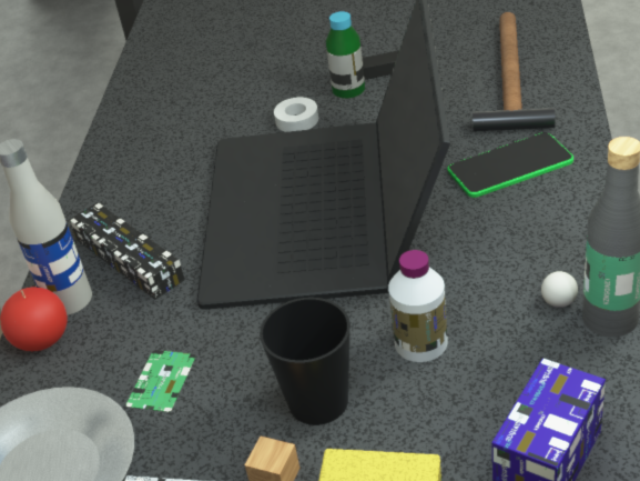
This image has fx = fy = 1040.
The bottle seen at (418,309) is at a depth of 3.5 feet.
distance from the box seen at (127,250) to the spot at pixel (294,279) is roughly 0.7 feet
Along the camera's viewing axis, the spot at pixel (220,56) is 5.6 feet out.
Of the hammer seen at (511,90) and the spot at pixel (562,237), the one farther from the camera is the hammer seen at (511,90).
